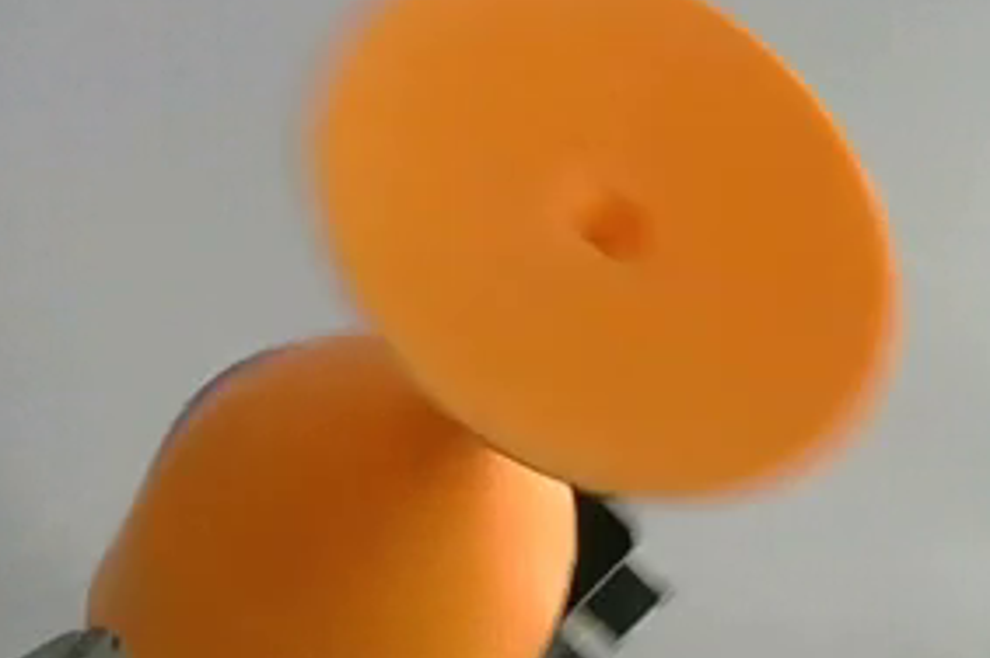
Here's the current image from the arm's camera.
Query: How wide is the disc near (x=606, y=229) where the fingers would close on it (cm)?
Result: approx. 7.0 cm
Query: What is the depth value of the disc near (x=606, y=229) (cm)?
Result: approx. 17.4 cm
